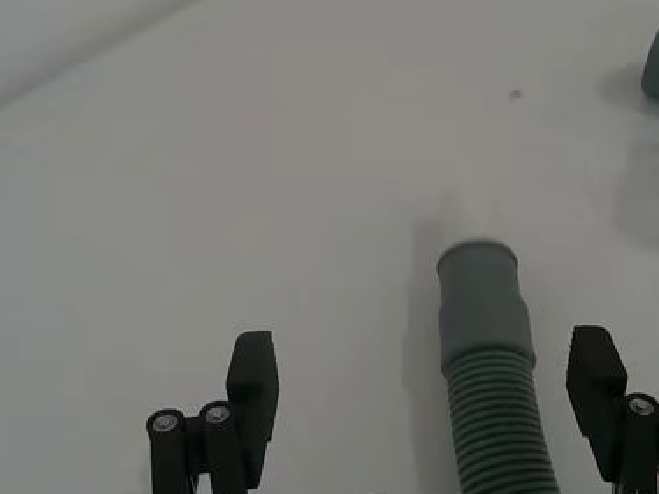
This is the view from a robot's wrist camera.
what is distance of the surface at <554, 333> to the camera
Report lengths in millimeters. 204 millimeters.
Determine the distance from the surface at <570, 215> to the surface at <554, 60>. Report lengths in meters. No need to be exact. 0.09 meters.
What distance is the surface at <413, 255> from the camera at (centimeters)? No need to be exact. 23 centimeters.
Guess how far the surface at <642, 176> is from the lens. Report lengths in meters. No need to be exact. 0.24 meters.
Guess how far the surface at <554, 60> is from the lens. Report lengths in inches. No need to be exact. 11 inches.
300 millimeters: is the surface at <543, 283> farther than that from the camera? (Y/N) N.
